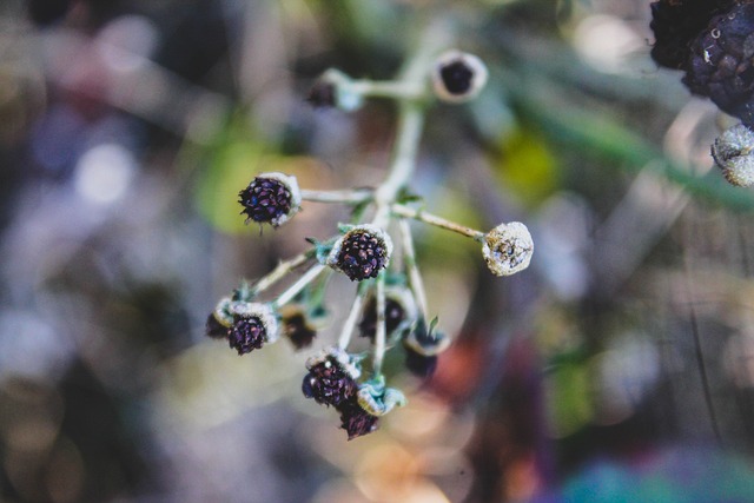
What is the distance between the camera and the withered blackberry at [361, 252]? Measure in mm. Approx. 156 millimetres
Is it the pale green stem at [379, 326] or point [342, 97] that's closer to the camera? The pale green stem at [379, 326]
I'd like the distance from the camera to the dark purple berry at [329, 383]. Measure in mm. Approx. 162 millimetres
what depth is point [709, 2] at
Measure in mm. Approx. 159 millimetres
